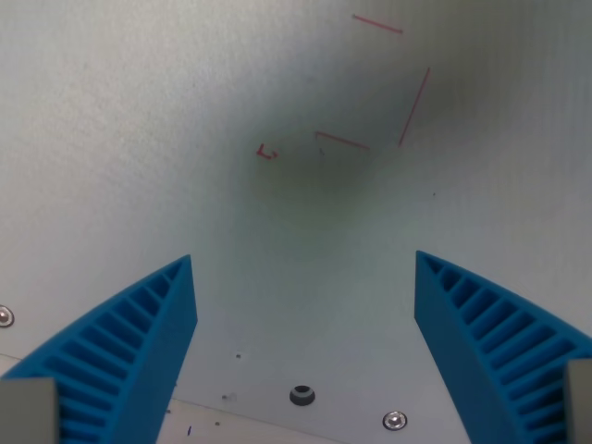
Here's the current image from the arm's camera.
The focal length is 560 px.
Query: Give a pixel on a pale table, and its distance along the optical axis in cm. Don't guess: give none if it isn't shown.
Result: [139, 121], 32 centimeters
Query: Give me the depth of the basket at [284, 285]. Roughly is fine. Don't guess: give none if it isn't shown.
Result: none
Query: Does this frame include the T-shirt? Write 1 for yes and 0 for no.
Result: 0
